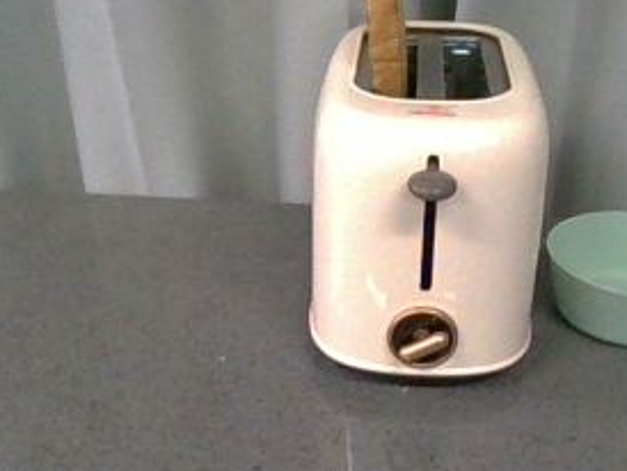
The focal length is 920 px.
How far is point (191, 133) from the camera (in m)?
0.745
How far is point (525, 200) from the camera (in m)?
0.478
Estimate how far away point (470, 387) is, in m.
0.548
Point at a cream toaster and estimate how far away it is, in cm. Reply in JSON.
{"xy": [431, 177], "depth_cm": 44.6}
